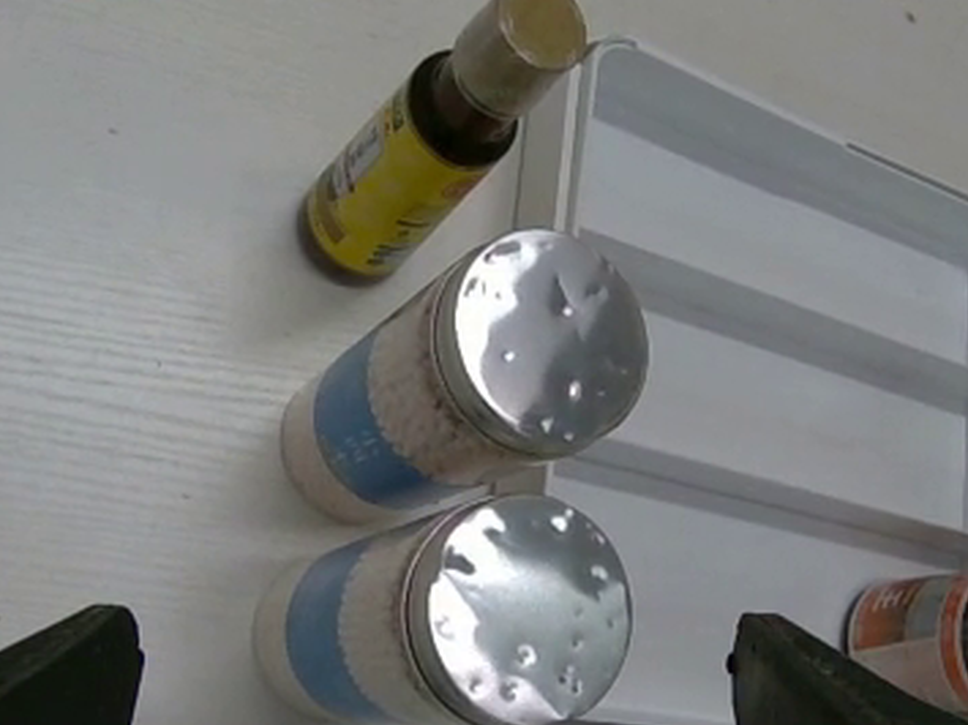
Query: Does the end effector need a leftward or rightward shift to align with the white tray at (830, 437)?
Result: right
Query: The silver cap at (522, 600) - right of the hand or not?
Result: yes
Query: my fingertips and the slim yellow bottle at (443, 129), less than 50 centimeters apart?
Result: yes
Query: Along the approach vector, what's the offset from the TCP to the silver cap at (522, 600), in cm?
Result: 6.4 centimeters
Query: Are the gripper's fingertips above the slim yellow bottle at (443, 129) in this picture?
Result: no
